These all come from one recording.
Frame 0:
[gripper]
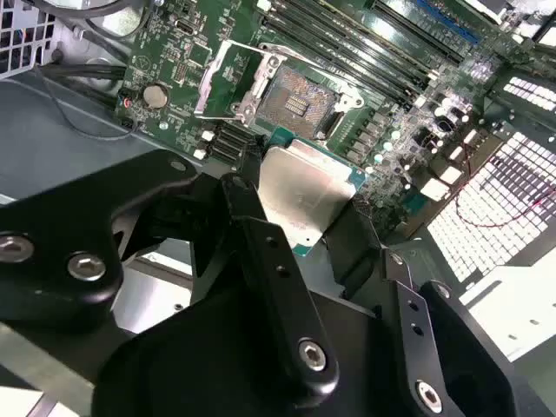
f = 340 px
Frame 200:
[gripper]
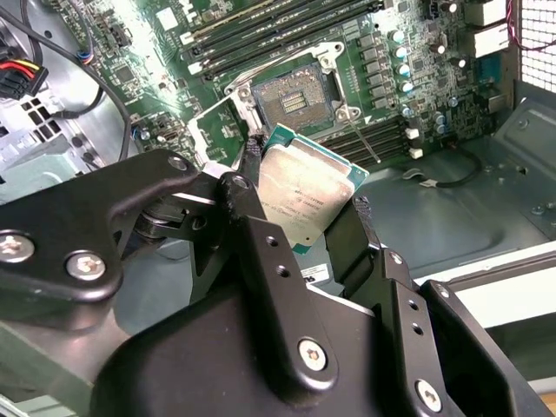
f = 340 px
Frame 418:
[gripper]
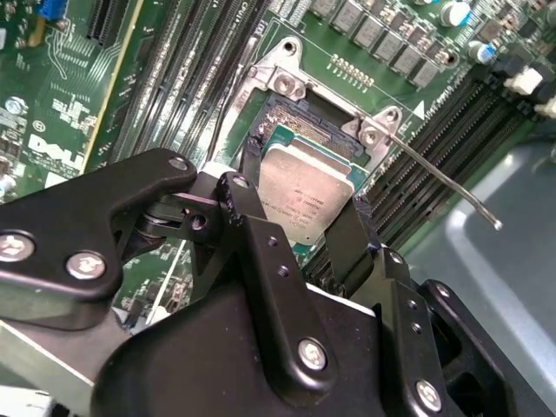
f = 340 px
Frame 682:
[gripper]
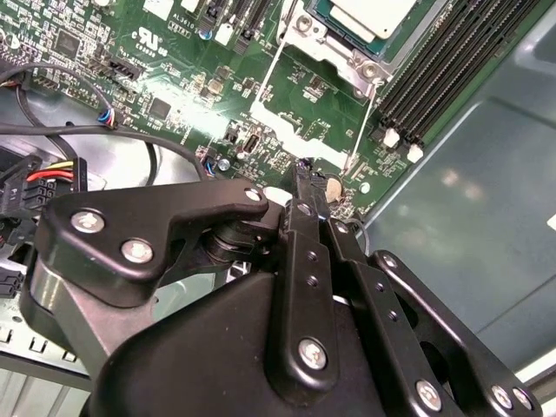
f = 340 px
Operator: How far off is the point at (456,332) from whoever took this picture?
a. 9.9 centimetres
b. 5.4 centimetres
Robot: a. 9.9 centimetres
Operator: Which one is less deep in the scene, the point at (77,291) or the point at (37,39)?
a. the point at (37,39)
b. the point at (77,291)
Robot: b. the point at (77,291)
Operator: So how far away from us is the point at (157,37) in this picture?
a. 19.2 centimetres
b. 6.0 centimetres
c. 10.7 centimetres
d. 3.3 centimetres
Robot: a. 19.2 centimetres
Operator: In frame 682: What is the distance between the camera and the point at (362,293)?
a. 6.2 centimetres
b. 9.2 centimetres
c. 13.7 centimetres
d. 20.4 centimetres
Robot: b. 9.2 centimetres
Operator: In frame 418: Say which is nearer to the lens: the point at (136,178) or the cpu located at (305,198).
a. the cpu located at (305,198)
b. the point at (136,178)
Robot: b. the point at (136,178)
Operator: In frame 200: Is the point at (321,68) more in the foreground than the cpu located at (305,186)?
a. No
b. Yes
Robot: a. No
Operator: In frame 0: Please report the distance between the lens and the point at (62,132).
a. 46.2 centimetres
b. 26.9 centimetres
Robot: b. 26.9 centimetres
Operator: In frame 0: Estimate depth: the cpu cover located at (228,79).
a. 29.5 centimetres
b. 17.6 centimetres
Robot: a. 29.5 centimetres
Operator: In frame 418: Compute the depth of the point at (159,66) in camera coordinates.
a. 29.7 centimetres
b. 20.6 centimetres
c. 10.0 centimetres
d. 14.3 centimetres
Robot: d. 14.3 centimetres
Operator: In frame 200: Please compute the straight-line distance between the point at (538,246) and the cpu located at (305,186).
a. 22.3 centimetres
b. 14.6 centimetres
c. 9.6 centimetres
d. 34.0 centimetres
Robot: b. 14.6 centimetres
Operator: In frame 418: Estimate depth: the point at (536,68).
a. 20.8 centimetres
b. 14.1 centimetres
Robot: b. 14.1 centimetres
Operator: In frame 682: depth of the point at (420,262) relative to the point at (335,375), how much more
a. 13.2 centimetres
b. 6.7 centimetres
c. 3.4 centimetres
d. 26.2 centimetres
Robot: a. 13.2 centimetres
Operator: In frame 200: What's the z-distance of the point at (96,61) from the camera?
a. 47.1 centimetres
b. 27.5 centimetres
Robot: b. 27.5 centimetres
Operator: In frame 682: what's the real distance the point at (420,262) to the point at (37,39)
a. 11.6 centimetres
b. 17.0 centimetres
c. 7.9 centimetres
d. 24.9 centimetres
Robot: d. 24.9 centimetres
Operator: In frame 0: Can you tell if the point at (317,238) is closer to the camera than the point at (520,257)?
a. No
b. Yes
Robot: b. Yes
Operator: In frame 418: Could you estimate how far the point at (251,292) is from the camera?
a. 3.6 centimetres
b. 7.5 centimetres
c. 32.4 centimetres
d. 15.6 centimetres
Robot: b. 7.5 centimetres
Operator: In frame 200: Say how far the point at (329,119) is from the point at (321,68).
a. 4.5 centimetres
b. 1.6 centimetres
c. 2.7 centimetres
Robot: a. 4.5 centimetres
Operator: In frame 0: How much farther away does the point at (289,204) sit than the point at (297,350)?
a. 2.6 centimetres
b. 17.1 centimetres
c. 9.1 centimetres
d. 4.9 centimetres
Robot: c. 9.1 centimetres
